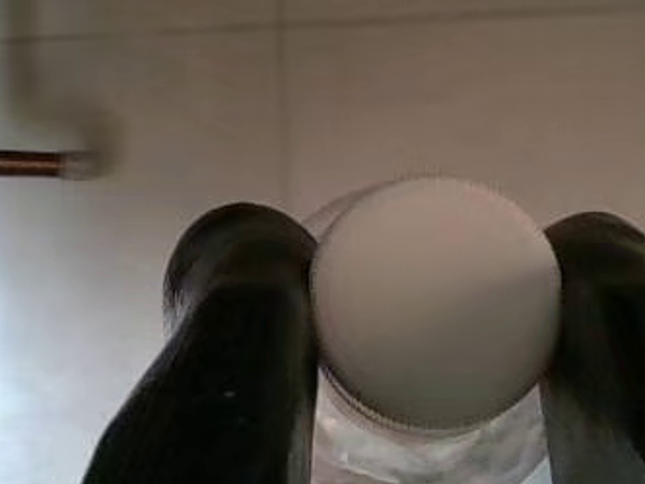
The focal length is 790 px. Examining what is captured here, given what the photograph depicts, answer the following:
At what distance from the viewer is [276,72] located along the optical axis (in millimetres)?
624

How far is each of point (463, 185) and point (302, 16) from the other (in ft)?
1.82

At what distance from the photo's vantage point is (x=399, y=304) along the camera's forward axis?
0.275 ft

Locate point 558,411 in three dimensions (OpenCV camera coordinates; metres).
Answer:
(0.027, 0.019, 0.089)

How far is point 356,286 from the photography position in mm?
85

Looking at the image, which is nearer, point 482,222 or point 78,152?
point 482,222

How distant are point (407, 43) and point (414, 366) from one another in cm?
55.2

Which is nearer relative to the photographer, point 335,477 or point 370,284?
point 370,284

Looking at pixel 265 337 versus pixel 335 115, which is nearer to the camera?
pixel 265 337

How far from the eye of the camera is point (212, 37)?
63.2 centimetres

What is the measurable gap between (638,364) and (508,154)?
0.55 meters

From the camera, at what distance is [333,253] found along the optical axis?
0.290 feet

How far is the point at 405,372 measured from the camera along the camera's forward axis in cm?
8.2

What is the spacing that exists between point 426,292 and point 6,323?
670mm

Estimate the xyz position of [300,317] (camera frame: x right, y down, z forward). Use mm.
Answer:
(-2, 8, 81)

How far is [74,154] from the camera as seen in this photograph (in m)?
0.67

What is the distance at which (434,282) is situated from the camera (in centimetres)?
8.4

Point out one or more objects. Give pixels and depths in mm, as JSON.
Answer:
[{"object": "round white cap", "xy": [434, 298], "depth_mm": 84}]
